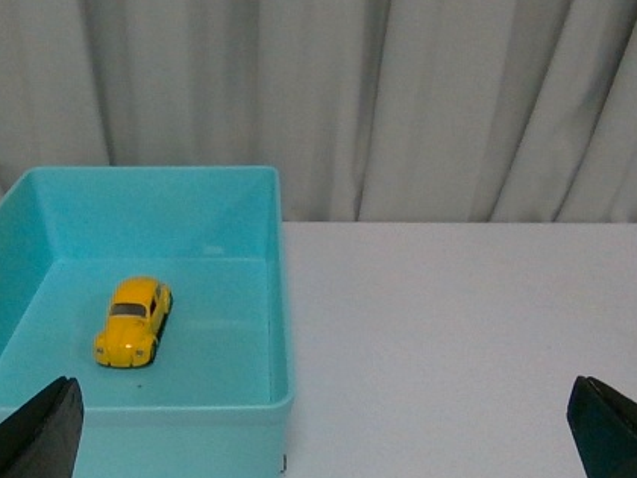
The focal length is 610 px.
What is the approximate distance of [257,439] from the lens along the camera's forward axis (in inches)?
12.47

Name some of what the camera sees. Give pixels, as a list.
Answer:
- bin [234, 445]

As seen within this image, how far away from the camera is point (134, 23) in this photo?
55.4 centimetres

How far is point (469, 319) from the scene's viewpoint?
573mm

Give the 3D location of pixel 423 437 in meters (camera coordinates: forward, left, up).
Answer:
(0.438, -0.075, -0.142)

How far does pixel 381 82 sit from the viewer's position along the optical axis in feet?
1.98

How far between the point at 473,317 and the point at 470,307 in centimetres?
1.7

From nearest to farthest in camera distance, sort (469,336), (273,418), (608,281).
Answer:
(273,418), (469,336), (608,281)

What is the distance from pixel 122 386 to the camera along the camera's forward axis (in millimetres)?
443

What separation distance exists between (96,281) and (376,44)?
0.35 meters

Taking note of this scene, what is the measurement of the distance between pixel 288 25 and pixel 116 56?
17.2 cm

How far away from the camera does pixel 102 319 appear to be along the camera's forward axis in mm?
516

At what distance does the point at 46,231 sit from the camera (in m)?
0.58

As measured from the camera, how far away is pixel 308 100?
0.61 meters

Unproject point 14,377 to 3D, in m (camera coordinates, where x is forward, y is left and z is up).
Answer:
(0.443, 0.234, -0.106)

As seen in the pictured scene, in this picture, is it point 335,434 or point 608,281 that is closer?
point 335,434

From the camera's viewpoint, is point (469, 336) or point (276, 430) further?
point (469, 336)

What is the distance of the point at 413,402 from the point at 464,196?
0.980 feet
